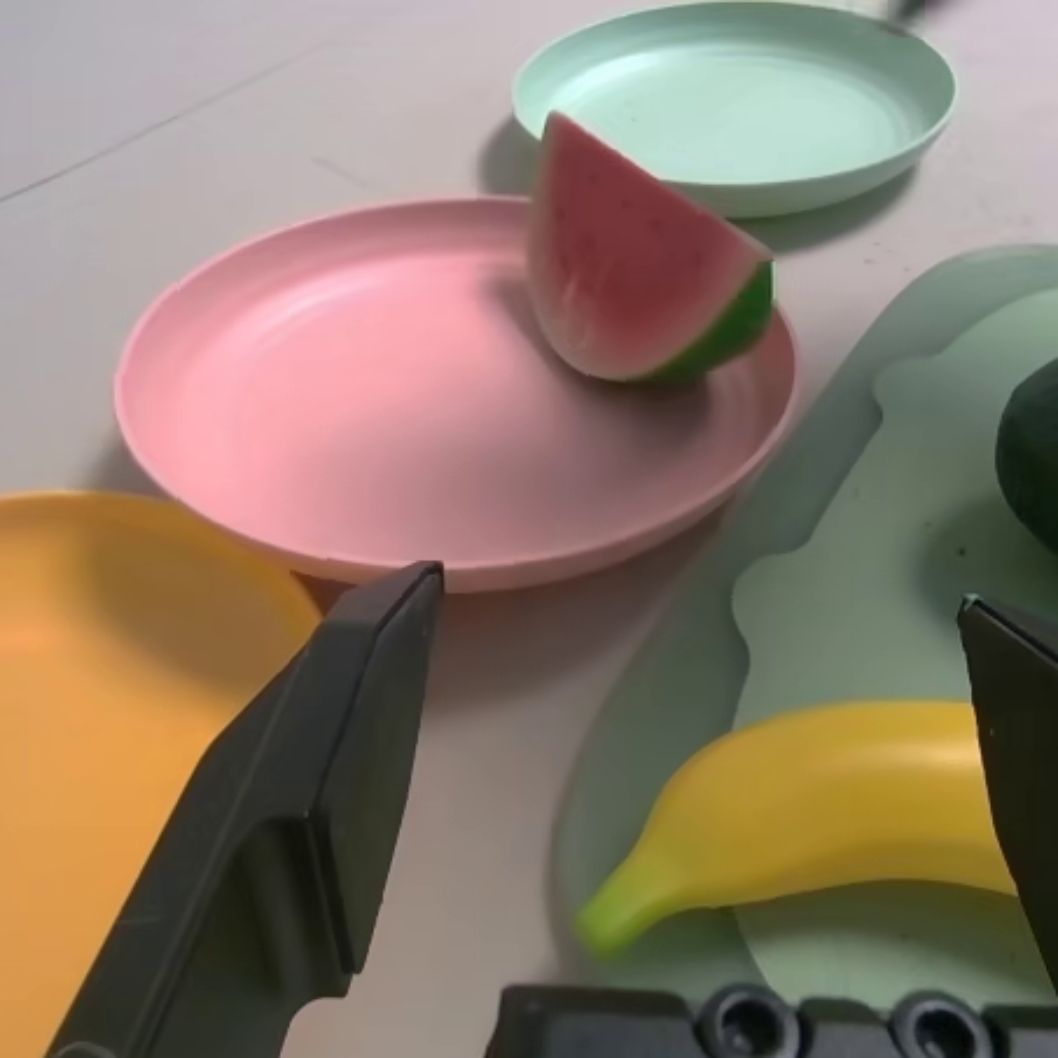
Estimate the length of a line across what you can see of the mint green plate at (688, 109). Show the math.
True size ≈ 19.1 cm
Endpoints: (514, 109), (951, 109)
Size in pixels = 951 − 514 = 437 px
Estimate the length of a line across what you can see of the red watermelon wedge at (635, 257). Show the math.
True size ≈ 6.0 cm
Endpoints: (568, 360), (678, 192)
Size in pixels = √((678 − 568)² + (360 − 192)²) = 201 px
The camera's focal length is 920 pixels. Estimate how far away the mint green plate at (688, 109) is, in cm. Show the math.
Distance = focal length × true size / size in pixels = 920 × 19.1 / 437 = 40.2 cm
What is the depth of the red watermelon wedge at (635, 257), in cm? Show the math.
Distance = focal length × true size / size in pixels = 920 × 6.0 / 201 = 27.5 cm
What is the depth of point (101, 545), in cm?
25.2
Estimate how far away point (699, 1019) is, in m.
0.060
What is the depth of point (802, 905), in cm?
19.1
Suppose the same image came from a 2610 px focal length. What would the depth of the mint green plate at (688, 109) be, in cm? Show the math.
Distance = focal length × true size / size in pixels = 2610 × 19.1 / 437 = 114.1 cm
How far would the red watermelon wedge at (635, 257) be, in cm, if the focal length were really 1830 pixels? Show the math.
Distance = focal length × true size / size in pixels = 1830 × 6.0 / 201 = 54.6 cm
